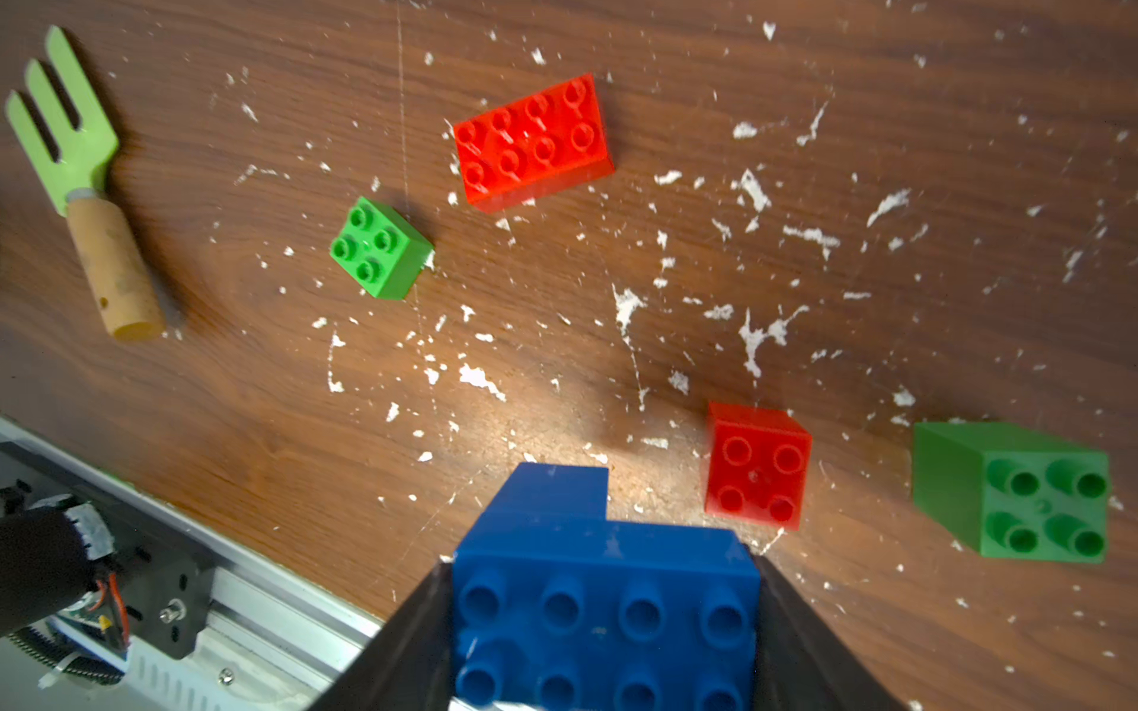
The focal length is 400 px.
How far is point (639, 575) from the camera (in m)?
0.08
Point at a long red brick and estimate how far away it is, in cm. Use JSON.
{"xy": [531, 141], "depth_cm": 16.5}
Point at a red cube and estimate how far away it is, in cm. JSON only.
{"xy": [757, 464], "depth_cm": 13.5}
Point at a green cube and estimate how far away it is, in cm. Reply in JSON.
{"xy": [380, 248], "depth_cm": 18.2}
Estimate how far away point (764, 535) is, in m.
0.17
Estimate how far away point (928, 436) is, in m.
0.15
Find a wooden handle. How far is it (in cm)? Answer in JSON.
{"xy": [115, 271], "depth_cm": 22.0}
